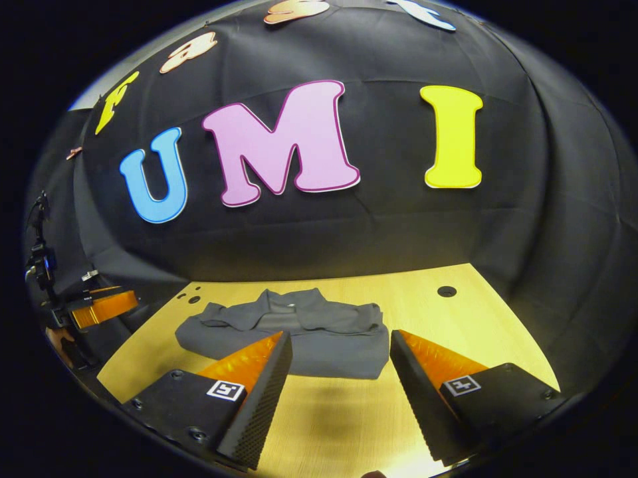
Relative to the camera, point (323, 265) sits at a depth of 630mm.
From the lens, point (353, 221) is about 528mm away.
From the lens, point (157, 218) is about 539mm away.
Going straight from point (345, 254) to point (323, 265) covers 81mm.
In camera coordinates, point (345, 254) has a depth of 596mm.
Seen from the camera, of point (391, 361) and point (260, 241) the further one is point (260, 241).
